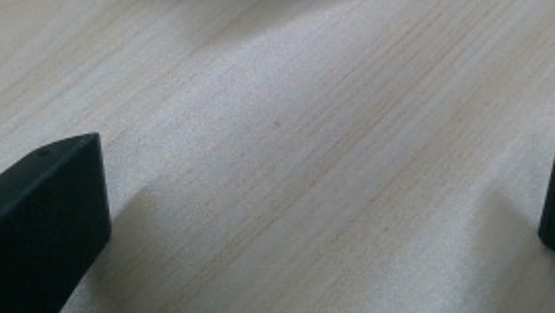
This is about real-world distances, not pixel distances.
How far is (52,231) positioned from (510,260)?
0.09m

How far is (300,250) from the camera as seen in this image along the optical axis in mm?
97

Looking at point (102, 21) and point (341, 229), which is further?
point (102, 21)

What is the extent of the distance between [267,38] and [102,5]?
0.05 m

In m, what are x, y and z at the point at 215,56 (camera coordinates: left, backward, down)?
(0.016, -0.116, -0.026)

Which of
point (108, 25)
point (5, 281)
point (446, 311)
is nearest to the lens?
point (5, 281)

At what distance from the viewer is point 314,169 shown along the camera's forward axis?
0.341 feet

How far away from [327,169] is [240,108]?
0.086 feet

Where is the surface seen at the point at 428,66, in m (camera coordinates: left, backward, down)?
(-0.039, -0.114, -0.023)

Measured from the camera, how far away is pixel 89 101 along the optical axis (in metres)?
0.11

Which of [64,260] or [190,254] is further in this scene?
[190,254]

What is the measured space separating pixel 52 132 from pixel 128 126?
18 millimetres

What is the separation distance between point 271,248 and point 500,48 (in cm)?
8.0

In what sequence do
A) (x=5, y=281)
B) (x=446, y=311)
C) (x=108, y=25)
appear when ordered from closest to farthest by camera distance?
(x=5, y=281), (x=446, y=311), (x=108, y=25)

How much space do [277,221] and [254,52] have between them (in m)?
0.04

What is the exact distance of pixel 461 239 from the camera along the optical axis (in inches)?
3.83

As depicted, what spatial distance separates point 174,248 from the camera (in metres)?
0.10

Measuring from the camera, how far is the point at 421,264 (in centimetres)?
9.6

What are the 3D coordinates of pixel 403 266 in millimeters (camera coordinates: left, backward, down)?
(-26, -96, 23)

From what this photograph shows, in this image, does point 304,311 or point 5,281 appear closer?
point 5,281

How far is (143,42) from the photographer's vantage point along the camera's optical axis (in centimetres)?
11.8

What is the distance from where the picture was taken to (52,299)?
0.07 metres

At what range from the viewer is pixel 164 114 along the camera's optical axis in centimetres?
11.0
